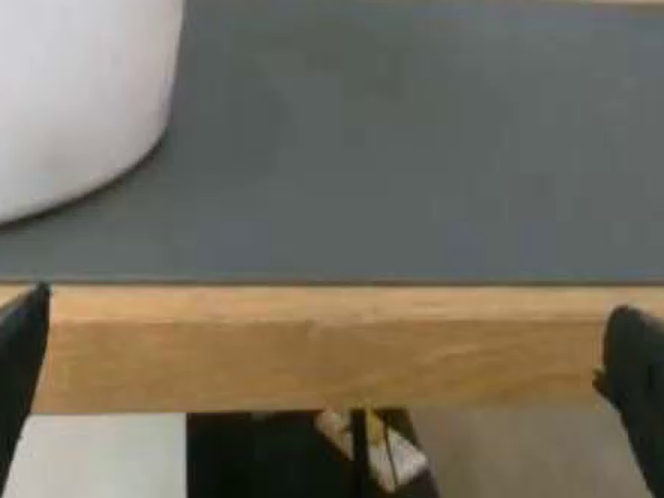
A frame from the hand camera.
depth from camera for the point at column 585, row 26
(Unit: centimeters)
53.1 cm
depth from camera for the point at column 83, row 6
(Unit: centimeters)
19.8 cm
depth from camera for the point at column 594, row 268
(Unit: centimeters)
23.6 cm
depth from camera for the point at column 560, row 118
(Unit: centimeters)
35.3 cm
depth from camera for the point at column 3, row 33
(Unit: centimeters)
18.5 cm
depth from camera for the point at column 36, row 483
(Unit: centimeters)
99.7 cm
